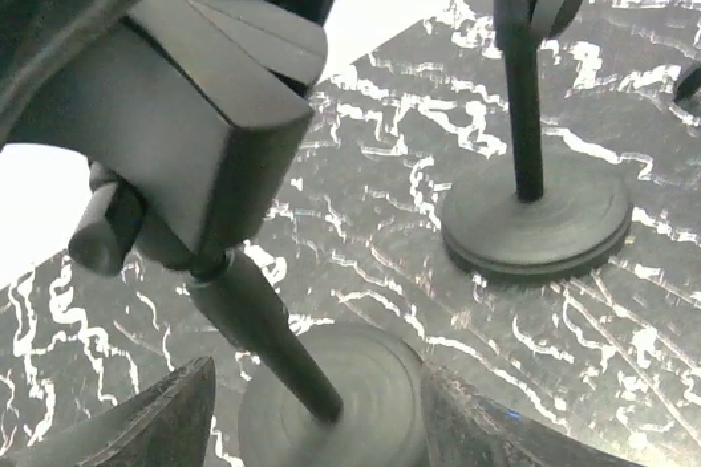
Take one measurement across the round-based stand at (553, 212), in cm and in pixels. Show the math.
Real size ≈ 11.0 cm
Edges: (442, 230), (630, 201)
Apparent size = √((630 - 442)² + (230 - 201)²) = 190 px
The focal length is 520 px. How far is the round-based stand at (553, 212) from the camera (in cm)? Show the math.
Depth = focal length × real size / apparent size = 520 × 11.0 / 190 = 30.1 cm
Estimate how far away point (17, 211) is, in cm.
46.7
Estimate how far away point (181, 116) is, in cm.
9.2
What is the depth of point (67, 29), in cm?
7.2
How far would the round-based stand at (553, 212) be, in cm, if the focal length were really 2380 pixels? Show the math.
Depth = focal length × real size / apparent size = 2380 × 11.0 / 190 = 137.8 cm
